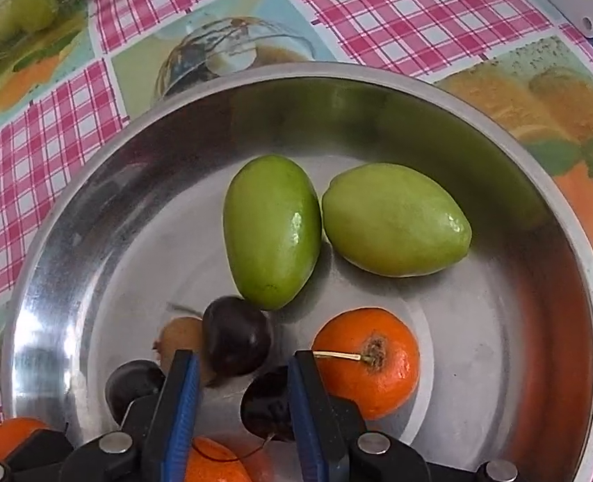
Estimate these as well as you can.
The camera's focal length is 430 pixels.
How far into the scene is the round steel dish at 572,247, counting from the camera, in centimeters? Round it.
Approximately 12 centimeters.
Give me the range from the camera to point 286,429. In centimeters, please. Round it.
Approximately 13 centimeters.
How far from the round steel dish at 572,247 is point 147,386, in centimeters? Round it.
Approximately 16 centimeters.
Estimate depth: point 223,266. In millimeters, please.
Approximately 179 millimeters.
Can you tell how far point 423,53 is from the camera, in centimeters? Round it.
Approximately 20 centimeters.
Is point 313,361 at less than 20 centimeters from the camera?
Yes.
